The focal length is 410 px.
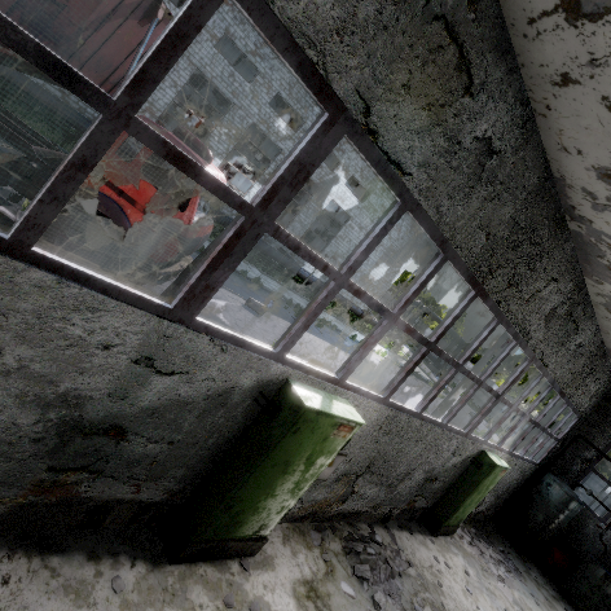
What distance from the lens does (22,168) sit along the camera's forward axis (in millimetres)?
8999

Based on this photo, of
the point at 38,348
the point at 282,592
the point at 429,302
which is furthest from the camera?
the point at 429,302

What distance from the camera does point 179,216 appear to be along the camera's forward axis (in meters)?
8.87

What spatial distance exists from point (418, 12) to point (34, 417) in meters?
4.79

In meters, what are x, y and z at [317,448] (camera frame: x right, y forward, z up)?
(0.19, 5.50, -1.84)

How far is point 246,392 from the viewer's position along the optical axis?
497cm

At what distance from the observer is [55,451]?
4.14m

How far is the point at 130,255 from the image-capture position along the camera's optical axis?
9.03 metres

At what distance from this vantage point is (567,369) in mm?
10739

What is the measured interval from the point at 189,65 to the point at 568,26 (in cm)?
2472

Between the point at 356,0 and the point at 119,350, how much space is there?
3509mm

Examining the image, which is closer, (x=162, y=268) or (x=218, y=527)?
(x=218, y=527)

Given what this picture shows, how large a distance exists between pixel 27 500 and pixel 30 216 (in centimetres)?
286

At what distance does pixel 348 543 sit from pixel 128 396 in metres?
5.62

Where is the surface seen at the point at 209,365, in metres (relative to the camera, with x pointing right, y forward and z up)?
(-0.97, 4.46, -0.61)

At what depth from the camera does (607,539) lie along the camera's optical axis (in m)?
13.8

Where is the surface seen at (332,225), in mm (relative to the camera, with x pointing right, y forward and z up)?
(2508, 36226, 7101)

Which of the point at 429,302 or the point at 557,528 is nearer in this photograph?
the point at 557,528

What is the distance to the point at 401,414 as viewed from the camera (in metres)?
7.23

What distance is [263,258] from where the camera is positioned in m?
29.8

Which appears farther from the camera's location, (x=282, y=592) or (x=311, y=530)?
(x=311, y=530)

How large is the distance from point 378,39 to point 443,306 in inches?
2536

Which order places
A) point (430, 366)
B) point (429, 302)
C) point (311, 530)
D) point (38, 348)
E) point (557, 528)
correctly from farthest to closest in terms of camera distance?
point (429, 302) > point (430, 366) > point (557, 528) > point (311, 530) > point (38, 348)
